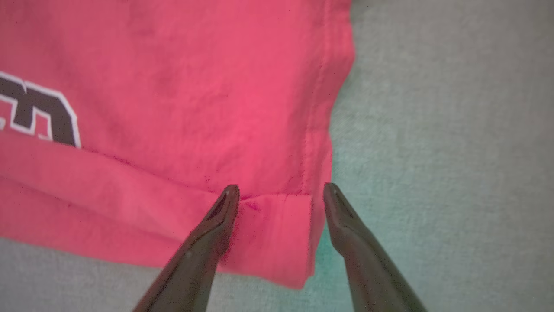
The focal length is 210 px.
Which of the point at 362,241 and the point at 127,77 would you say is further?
the point at 127,77

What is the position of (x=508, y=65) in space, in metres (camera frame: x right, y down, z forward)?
(0.141, -0.065, 0.121)

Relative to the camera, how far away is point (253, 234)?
0.345 ft

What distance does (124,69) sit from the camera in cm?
11.1

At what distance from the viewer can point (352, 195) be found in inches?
4.89

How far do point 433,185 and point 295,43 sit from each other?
112 mm

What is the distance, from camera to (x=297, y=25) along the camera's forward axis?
102 millimetres

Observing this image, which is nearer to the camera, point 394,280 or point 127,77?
point 394,280

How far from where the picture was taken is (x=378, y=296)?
0.194 ft

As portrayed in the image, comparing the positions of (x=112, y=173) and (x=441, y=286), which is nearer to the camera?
(x=112, y=173)

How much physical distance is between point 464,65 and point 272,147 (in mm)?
123

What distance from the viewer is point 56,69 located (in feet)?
0.36

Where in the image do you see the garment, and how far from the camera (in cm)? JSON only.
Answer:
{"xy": [194, 86], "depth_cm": 11.4}

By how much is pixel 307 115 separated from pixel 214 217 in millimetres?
67

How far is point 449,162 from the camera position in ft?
0.41

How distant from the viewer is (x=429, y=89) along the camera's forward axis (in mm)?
120

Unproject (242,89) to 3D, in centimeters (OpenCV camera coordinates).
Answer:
(-1.8, -4.4, 11.2)

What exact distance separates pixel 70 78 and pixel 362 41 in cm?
16.1
